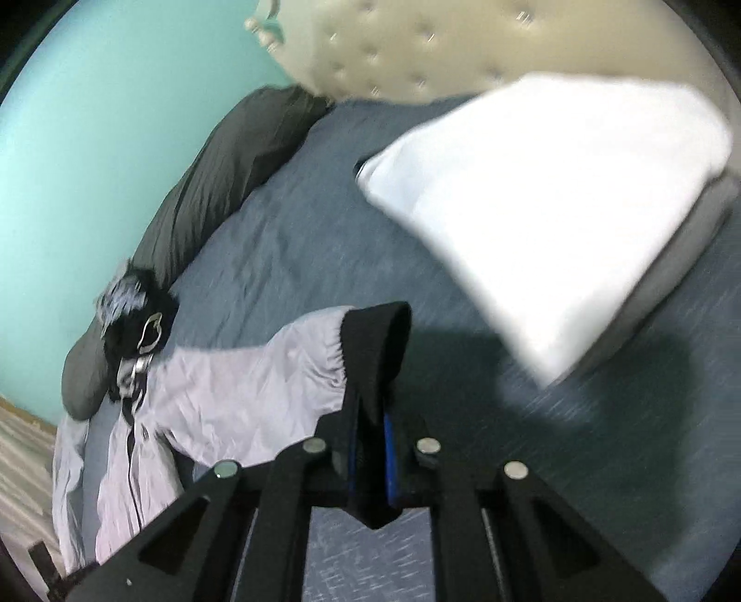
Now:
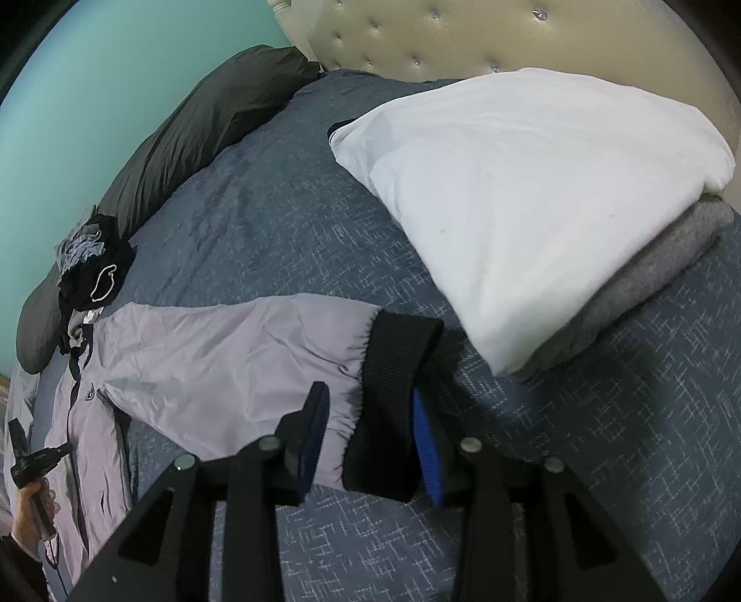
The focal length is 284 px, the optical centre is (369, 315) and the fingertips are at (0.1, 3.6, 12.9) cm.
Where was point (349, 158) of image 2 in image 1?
[383, 195]
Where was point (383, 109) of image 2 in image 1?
[405, 141]
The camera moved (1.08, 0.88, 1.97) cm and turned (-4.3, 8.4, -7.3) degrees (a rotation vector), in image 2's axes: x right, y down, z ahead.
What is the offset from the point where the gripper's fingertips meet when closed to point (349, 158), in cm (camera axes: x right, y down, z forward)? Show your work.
Same point in image 1: (383, 195)
Lens distortion: too large to triangulate
Estimated depth ≈ 25.7 cm
Right of the camera ≈ -1.9 cm
Down from the camera ≈ -16.0 cm
From the fingertips = (right, down, depth) − fingertips = (-1.9, -16.0, 25.7) − (0.1, 3.6, 12.9) = (-2.0, -19.6, 12.8) cm
Between the fingers? no
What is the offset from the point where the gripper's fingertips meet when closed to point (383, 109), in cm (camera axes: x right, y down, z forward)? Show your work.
Same point in image 1: (405, 141)
Lens distortion: too large to triangulate
Estimated depth ≈ 22.0 cm
Right of the camera ≈ 1.4 cm
Down from the camera ≈ -19.6 cm
From the fingertips = (right, down, depth) − fingertips = (1.4, -19.6, 22.0) − (0.1, 3.6, 12.9) = (1.3, -23.2, 9.1) cm
Between the fingers? no
